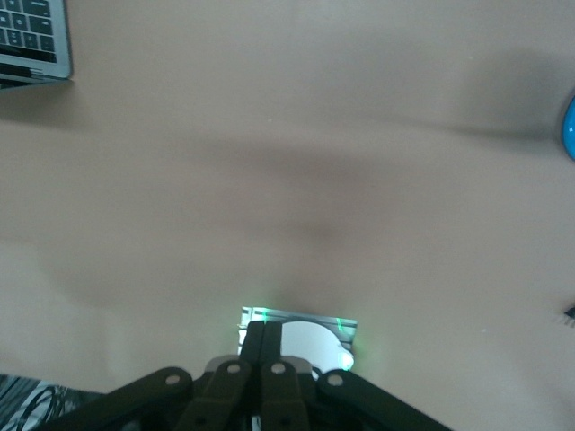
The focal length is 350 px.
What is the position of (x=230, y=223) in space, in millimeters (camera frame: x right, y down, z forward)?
(-88, 9, 518)

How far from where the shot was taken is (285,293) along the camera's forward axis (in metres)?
0.57

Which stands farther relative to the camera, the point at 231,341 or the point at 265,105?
the point at 231,341

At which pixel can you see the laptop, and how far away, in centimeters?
(31, 40), 41.2 centimeters

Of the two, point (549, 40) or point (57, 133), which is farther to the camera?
point (57, 133)

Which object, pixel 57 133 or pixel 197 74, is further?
pixel 57 133

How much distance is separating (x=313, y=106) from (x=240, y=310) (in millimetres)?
352

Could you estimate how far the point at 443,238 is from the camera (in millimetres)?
520

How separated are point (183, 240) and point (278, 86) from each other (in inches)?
10.54

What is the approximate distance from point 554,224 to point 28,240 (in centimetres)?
80.1

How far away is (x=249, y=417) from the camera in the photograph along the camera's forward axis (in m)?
0.12

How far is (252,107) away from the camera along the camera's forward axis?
44.6cm

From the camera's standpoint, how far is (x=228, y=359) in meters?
0.12

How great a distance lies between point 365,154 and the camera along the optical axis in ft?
1.54

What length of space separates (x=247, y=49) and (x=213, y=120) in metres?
0.10

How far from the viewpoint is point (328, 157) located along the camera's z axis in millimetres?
472

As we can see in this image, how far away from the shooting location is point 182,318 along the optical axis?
0.60 m

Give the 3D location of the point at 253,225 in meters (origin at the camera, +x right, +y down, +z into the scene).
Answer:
(-0.054, 0.013, 0.519)
